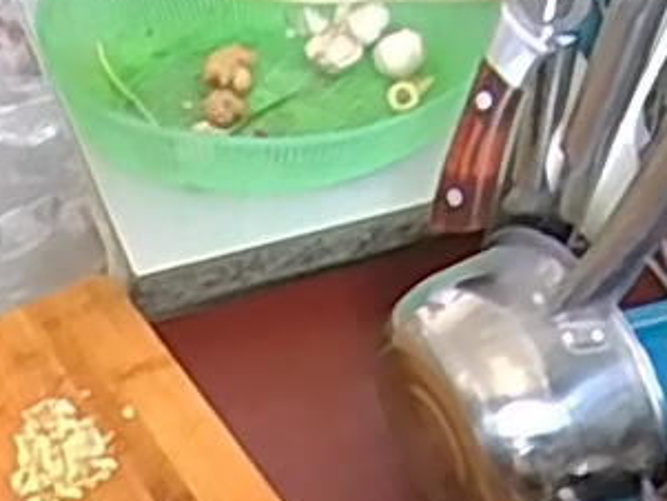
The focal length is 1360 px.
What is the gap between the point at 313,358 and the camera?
1.07 meters

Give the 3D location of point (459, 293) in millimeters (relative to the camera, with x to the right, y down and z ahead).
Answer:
(67, 23, 729)

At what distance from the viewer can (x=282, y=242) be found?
3.083ft

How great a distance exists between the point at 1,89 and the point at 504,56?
0.64 meters

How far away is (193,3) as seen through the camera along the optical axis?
3.374 feet

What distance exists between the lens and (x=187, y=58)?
103.0 centimetres

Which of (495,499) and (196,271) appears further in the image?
(196,271)

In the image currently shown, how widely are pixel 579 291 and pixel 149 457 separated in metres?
0.30

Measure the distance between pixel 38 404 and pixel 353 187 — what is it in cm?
25.4

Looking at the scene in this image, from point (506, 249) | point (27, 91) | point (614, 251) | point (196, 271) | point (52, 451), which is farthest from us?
point (27, 91)

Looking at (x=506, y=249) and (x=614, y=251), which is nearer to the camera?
(x=614, y=251)

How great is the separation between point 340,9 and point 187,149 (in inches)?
7.87

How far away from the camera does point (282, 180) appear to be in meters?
0.92

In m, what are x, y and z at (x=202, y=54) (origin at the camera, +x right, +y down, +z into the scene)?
(-0.098, -0.147, 1.014)

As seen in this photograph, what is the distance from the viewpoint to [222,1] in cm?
103.1

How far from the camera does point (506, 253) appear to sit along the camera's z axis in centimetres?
73.7

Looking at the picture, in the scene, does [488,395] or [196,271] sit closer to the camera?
[488,395]

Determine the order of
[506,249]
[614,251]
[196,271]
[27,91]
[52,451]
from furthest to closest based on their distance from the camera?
[27,91]
[196,271]
[52,451]
[506,249]
[614,251]

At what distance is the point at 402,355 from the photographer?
739 mm

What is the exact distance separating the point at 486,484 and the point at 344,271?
0.33 metres

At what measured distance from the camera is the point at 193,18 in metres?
1.04

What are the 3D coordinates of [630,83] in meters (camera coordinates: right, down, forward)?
(0.136, -0.077, 0.636)

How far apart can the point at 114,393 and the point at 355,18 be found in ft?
1.14
